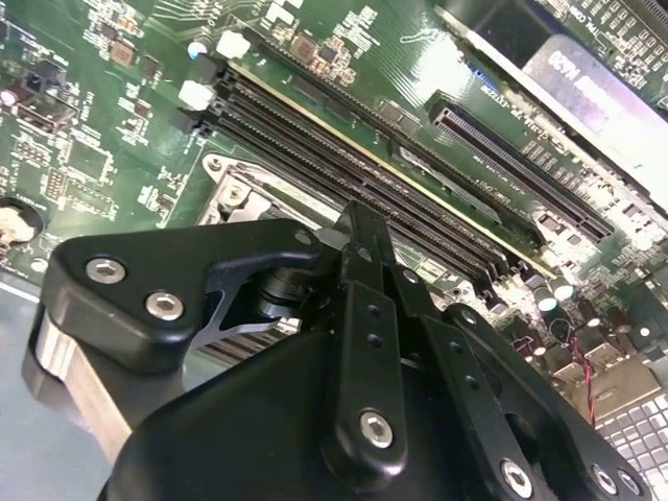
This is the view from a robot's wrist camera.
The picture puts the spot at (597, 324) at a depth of 19 cm.
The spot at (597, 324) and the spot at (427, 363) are 15 cm apart.
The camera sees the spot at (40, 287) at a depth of 22 cm.
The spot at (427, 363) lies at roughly 9 cm from the camera.
